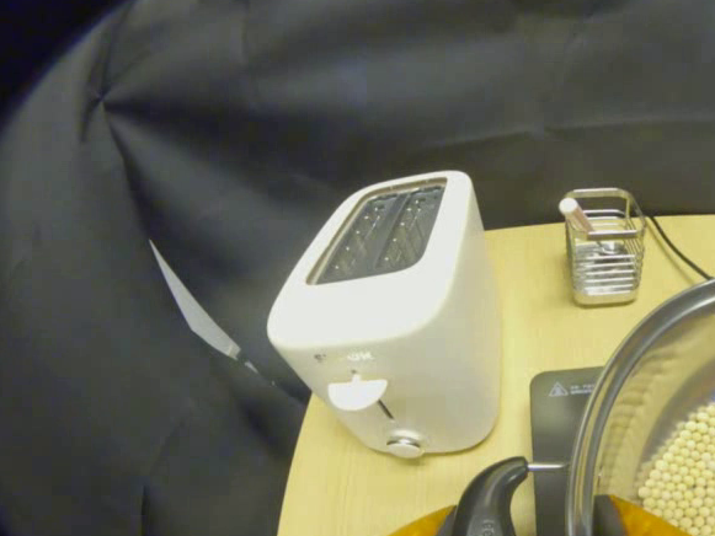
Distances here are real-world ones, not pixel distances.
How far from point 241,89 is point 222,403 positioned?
0.472m

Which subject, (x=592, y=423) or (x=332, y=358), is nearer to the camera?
(x=592, y=423)

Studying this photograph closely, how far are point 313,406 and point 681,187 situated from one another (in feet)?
1.927

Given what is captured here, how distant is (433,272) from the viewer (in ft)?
0.751

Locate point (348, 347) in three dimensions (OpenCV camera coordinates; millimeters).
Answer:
(-6, 49, 220)

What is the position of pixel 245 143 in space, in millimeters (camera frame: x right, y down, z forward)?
(-177, -201, 528)

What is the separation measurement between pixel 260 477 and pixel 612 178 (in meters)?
0.670

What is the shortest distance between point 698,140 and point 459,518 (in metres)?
0.579

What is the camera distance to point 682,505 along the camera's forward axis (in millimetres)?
105

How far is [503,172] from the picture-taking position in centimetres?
48.6

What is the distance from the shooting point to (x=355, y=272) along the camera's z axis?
0.901ft

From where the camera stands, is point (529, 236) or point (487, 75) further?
point (529, 236)

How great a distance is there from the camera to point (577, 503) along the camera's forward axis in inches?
3.68

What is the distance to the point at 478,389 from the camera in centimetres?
25.1

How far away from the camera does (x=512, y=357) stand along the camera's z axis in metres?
0.348

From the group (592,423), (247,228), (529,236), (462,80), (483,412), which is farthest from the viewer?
(247,228)

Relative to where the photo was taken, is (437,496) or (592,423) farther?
(437,496)

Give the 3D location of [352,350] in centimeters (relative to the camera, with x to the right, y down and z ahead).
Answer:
(-0.4, 5.2, 22.0)

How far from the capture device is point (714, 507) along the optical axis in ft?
0.307

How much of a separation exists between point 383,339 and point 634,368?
5.15 inches

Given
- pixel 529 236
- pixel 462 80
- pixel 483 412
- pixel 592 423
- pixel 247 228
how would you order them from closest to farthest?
pixel 592 423 < pixel 483 412 < pixel 462 80 < pixel 529 236 < pixel 247 228

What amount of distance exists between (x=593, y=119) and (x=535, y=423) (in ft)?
1.401

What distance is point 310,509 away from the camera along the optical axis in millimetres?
294
